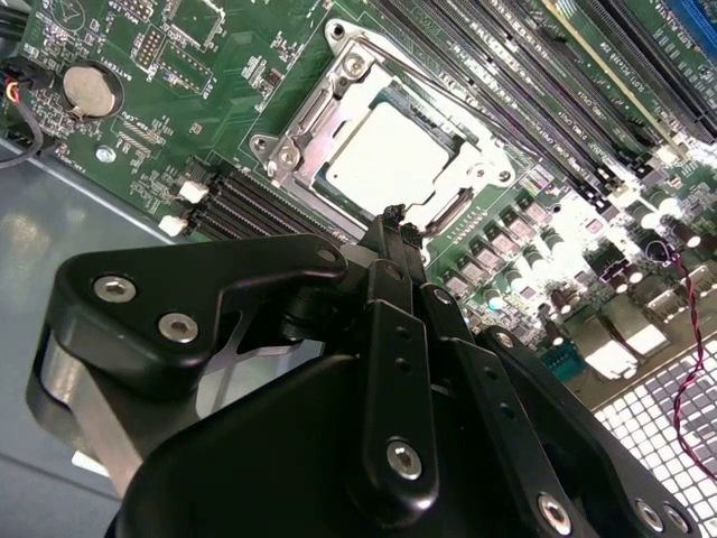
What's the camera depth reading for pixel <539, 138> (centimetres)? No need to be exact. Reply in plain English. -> Around 19 centimeters.
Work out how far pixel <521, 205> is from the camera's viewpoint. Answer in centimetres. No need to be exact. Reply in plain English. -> Around 21 centimeters.
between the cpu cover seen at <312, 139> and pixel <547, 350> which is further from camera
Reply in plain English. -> Pixel <547, 350>, I'd say.
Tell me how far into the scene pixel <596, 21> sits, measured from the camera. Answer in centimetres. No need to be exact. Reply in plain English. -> Estimated at 17 centimeters.
